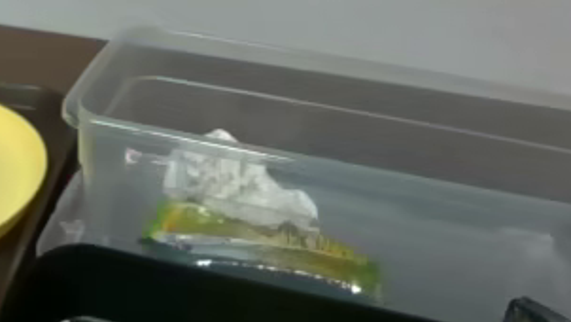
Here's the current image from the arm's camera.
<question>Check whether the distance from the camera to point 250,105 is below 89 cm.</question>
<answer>Yes.</answer>
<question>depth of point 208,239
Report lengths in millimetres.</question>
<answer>345 mm, roughly.</answer>
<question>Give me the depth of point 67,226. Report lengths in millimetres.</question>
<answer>I'd estimate 343 mm.</answer>
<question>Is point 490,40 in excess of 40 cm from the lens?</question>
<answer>Yes.</answer>
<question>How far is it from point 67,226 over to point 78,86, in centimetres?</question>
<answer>Approximately 9.0 cm.</answer>
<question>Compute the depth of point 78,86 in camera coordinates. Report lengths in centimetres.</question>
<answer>I'd say 30.1 cm.</answer>
